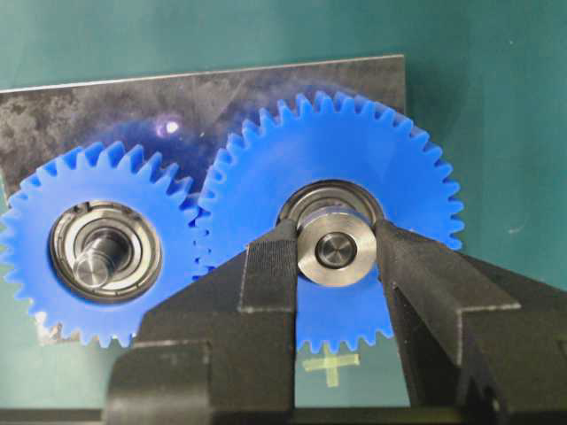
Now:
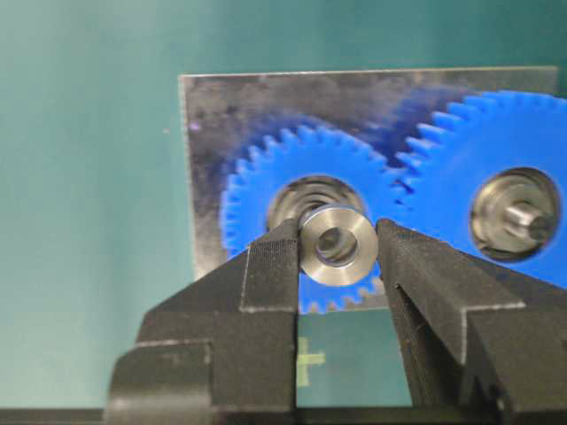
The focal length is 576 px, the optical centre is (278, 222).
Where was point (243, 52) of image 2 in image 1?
[68, 60]
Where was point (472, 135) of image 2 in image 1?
[266, 147]
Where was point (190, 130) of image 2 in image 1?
[0, 150]
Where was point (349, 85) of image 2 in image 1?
[166, 91]
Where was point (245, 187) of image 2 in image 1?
[20, 216]
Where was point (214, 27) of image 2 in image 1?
[34, 34]
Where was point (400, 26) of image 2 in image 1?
[238, 19]
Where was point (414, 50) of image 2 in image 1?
[258, 45]
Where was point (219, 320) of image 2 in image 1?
on the gripper
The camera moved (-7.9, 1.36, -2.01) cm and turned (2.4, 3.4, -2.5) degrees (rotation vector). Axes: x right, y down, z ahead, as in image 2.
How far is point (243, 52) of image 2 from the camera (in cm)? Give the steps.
In image 1: (68, 60)
Lens distortion: small
Corrected for the turn = (68, 60) rotated by (-2.4, -3.4, 2.5) degrees = (38, 72)
Shift in x = 38 - 243 = -205 px
Pixels from centre = 38 - 278 = -240 px
Depth = (focal length * move right - pixels from centre * move ahead) / shift = (576 * (-7.9) - (-240) * (-2.01)) / (-205) = (-4550.4 - 482.4) / (-205) = -5032.8 / (-205) = 24.6 cm
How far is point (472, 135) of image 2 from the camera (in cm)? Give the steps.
In image 1: (266, 147)
Lens distortion: small
Corrected for the turn = (266, 147) rotated by (-2.4, -3.4, 2.5) degrees = (235, 170)
Shift in x = 235 - 472 = -237 px
Pixels from centre = 235 - 278 = -43 px
Depth = (focal length * move right - pixels from centre * move ahead) / shift = (576 * (-7.9) - (-43) * (-2.01)) / (-237) = (-4550.4 - 86.43) / (-237) = -4636.83 / (-237) = 19.6 cm
